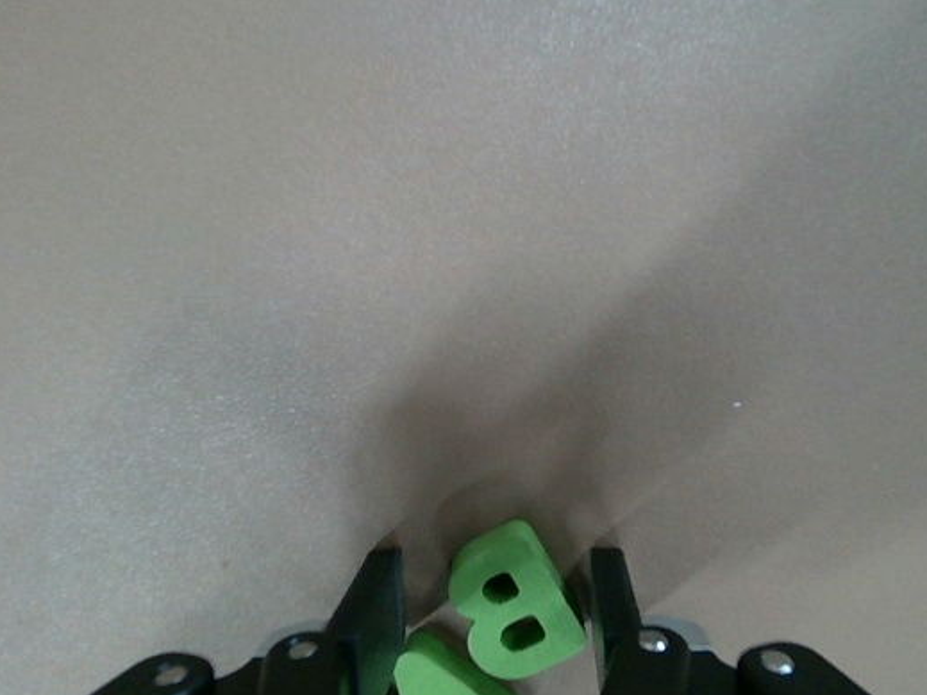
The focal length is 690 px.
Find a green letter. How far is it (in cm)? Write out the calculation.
Pixel: (508, 586)
Edges: (477, 539), (541, 668)
Size in pixels = sqrt((541 - 477)^2 + (668 - 539)^2) = 144 px
True size: about 3.1 cm
Depth = focal length * true size / size in pixels = 690 * 3.1 / 144 = 14.9 cm
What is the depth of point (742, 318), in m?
0.15
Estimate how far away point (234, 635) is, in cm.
16.0
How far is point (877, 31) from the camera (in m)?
0.14
